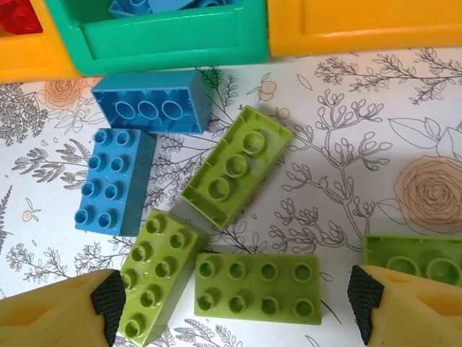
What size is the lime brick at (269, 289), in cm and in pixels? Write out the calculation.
True size ≈ 6.2 cm
Edges: (196, 288), (319, 290)
Apparent size = sqrt((319 - 196)^2 + (290 - 288)^2) = 123 px
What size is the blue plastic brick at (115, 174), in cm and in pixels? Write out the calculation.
True size ≈ 6.1 cm
Edges: (104, 233), (125, 130)
Apparent size = sqrt((125 - 104)^2 + (233 - 130)^2) = 105 px
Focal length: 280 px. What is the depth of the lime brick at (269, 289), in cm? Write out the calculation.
Depth = focal length * true size / apparent size = 280 * 6.2 / 123 = 14.1 cm
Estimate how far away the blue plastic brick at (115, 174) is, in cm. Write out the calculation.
Depth = focal length * true size / apparent size = 280 * 6.1 / 105 = 16.3 cm
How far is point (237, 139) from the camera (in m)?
0.16
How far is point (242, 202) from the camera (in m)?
0.15
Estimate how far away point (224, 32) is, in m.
0.14
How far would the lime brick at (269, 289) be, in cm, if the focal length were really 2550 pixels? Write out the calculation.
Depth = focal length * true size / apparent size = 2550 * 6.2 / 123 = 128.5 cm
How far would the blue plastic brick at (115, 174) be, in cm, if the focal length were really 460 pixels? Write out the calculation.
Depth = focal length * true size / apparent size = 460 * 6.1 / 105 = 26.7 cm
